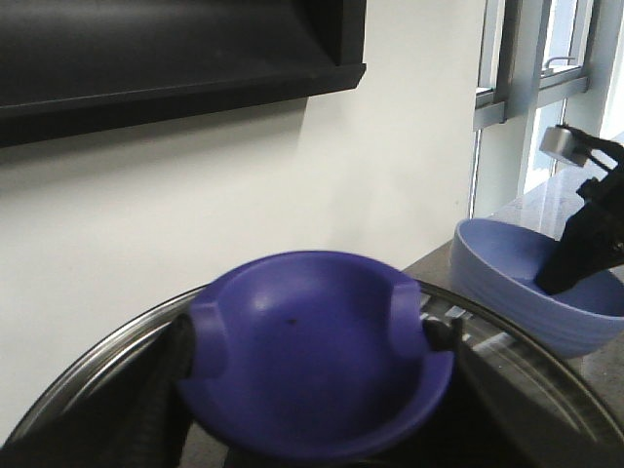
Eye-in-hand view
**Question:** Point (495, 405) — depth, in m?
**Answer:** 0.078 m

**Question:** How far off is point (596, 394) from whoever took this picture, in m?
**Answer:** 0.149 m

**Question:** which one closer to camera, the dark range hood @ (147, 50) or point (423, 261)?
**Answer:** The dark range hood @ (147, 50)

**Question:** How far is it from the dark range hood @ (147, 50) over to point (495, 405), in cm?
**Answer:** 31.5 cm

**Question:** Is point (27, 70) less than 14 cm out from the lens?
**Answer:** No

